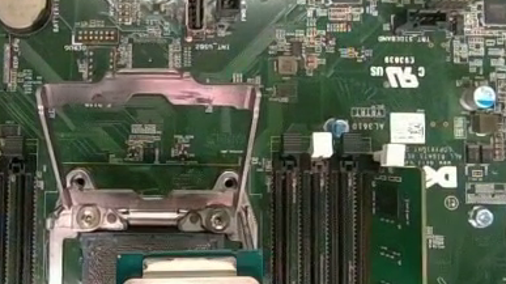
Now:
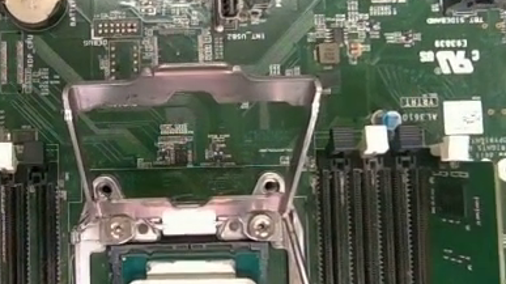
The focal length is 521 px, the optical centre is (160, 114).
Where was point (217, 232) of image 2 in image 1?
[178, 223]
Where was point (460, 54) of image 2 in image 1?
[408, 70]
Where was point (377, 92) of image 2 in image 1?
[330, 102]
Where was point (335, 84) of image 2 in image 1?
[292, 93]
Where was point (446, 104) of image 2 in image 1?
[393, 115]
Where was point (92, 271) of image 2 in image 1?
[64, 255]
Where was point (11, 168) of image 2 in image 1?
out of view
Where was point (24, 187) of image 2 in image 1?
[5, 177]
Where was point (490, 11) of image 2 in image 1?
[437, 31]
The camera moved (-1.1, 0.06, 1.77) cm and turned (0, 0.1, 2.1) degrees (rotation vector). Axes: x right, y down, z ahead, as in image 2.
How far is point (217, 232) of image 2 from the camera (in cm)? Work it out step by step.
Match in image 1: (178, 223)
Lens distortion: small
Without the rotation = (178, 223) rotated by (0, -0.1, -2.1) degrees = (181, 222)
Disparity in x = 181 - 217 = -36 px
Pixels from centre = 181 - 160 = 21 px
Depth = (focal length * move right - pixels from centre * move ahead) / disparity = (521 * (-1.1) - 21 * 1.77) / (-36) = (-573.1 - 37.17) / (-36) = -610.27 / (-36) = 17.0 cm
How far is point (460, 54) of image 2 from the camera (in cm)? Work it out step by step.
Match in image 1: (408, 70)
Lens distortion: small
Without the rotation = (408, 70) rotated by (0, -0.1, -2.1) degrees = (405, 61)
Disparity in x = 405 - 460 = -55 px
Pixels from centre = 405 - 160 = 245 px
Depth = (focal length * move right - pixels from centre * move ahead) / disparity = (521 * (-1.1) - 245 * 1.77) / (-55) = (-573.1 - 433.65) / (-55) = -1006.75 / (-55) = 18.3 cm
